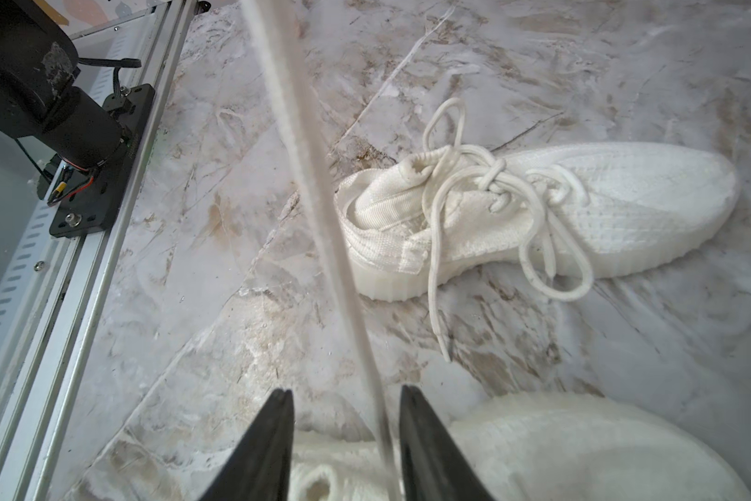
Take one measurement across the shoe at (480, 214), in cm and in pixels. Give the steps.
Actual span ≈ 20.3 cm
Edge pixels: (353, 272), (643, 142)
Span in the image = √((643 − 353)² + (272 − 142)²) = 318 px
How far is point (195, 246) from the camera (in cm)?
28.2
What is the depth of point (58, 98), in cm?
28.9
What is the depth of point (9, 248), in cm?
33.4
